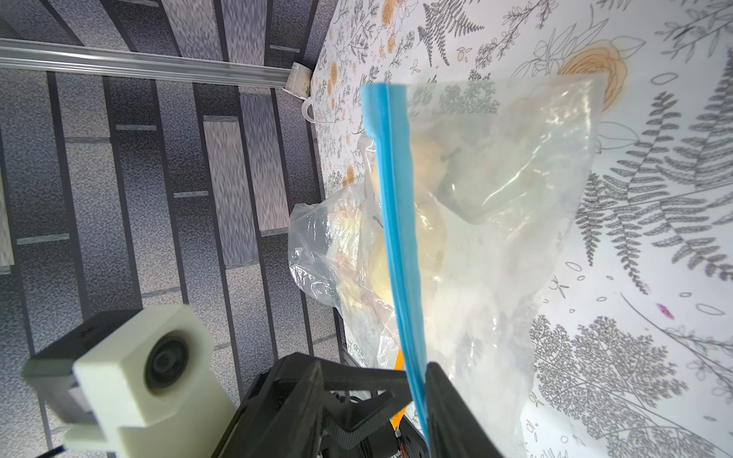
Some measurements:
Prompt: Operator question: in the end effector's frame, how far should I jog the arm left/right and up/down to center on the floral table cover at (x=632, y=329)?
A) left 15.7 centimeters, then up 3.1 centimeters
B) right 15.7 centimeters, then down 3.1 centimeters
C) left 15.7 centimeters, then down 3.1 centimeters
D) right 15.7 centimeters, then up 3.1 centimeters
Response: B

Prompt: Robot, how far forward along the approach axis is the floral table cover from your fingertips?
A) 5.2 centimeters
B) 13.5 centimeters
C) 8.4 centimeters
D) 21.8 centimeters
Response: A

